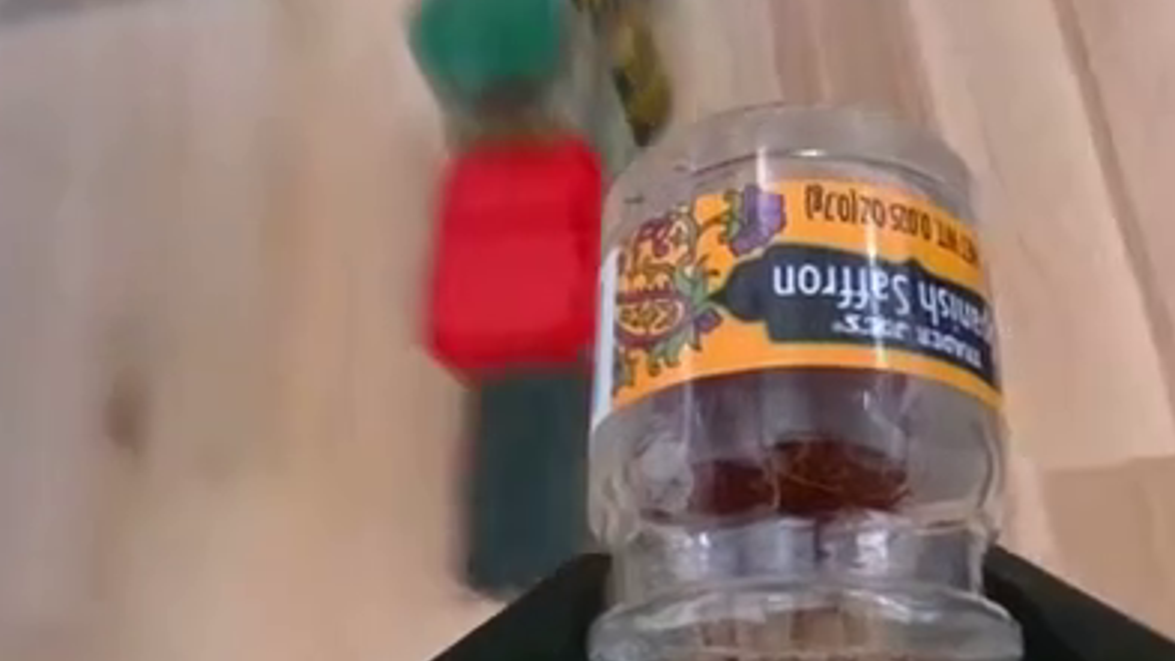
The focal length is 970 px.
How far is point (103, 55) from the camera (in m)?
0.430
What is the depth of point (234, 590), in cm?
33.1
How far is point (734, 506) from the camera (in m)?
0.079
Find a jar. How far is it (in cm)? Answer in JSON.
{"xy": [805, 641], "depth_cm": 7.5}
